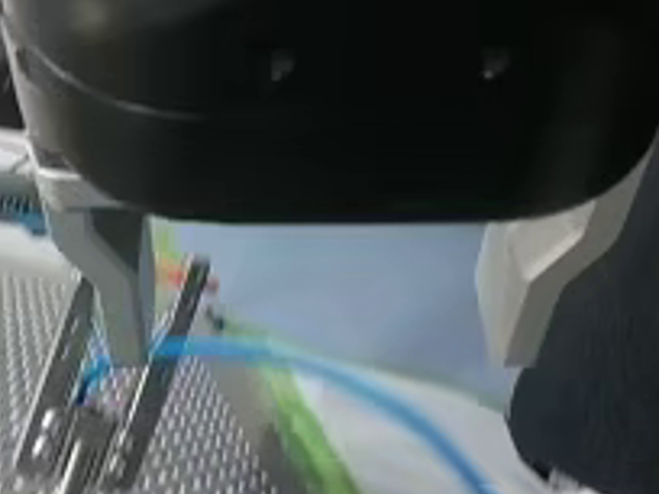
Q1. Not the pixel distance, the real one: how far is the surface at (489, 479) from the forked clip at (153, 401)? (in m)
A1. 0.60 m

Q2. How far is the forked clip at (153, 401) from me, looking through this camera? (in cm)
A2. 24 cm

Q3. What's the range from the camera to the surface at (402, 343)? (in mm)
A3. 1102 mm

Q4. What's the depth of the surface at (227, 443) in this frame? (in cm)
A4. 60 cm

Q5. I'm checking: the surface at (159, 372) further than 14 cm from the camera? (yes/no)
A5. Yes

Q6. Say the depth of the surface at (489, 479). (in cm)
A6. 80 cm

